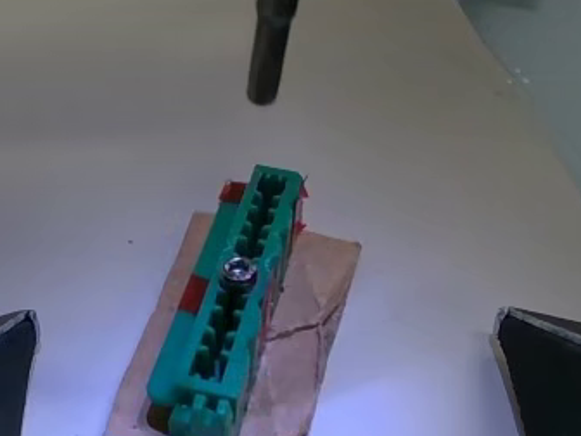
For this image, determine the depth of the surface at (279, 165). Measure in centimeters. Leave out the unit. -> 13.3
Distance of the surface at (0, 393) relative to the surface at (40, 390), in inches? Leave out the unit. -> 0.5
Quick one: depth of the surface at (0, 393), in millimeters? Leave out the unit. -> 82
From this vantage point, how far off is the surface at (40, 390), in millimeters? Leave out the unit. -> 94
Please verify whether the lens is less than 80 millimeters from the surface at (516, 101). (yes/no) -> No
